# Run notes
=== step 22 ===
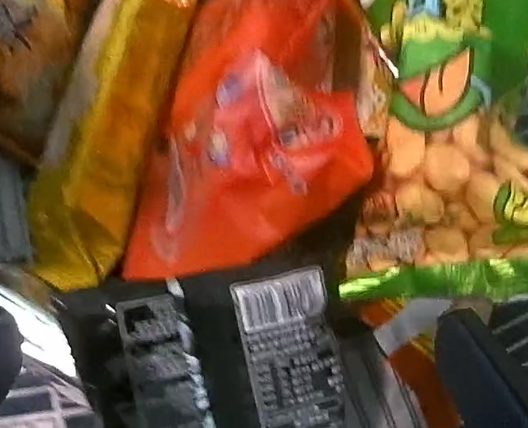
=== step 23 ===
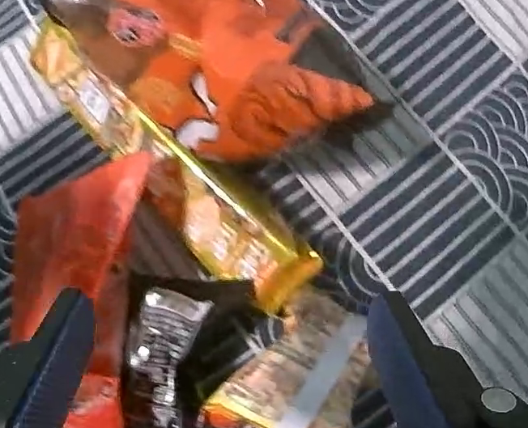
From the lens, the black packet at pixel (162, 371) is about 21 cm away.
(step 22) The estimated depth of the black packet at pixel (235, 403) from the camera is 14 cm.
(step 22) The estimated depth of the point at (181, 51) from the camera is 21 cm.
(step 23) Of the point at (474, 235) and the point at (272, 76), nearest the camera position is the point at (272, 76).
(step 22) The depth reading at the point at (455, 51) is 13 cm.
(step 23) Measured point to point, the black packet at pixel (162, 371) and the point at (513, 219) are 19 cm apart.
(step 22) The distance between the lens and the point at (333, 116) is 15 cm.
